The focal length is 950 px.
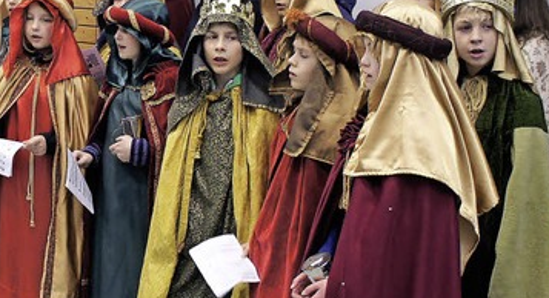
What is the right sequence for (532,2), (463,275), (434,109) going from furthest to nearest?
(532,2), (463,275), (434,109)

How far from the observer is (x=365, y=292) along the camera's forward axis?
228 centimetres

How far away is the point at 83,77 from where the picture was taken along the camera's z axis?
4018mm

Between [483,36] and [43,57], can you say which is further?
[43,57]

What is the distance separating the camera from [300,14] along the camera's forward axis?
3065mm

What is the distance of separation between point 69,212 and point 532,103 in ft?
6.51

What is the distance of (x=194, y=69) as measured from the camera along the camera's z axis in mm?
3399

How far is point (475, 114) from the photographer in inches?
120

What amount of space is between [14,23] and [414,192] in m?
2.36

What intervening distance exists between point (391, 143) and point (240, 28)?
122cm

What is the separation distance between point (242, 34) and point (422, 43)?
1.17 metres

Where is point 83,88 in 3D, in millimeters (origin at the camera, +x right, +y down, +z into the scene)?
(-806, -257, 4000)

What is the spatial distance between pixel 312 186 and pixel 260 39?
1335 millimetres

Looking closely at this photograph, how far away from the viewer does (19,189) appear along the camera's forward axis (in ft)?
13.4

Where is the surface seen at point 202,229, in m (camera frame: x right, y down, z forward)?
(-0.26, 0.29, 3.40)

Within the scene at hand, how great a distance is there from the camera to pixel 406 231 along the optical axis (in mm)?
2260

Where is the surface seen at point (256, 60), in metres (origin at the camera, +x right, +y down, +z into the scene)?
(-0.07, -0.32, 3.40)

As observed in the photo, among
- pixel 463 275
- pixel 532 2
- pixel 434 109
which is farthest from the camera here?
pixel 532 2

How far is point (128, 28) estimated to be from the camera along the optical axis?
3711 millimetres

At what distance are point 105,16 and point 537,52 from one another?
66.1 inches

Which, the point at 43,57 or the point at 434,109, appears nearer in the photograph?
the point at 434,109

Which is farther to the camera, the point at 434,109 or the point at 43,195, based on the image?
the point at 43,195

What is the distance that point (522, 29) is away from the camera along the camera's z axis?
3.59 metres
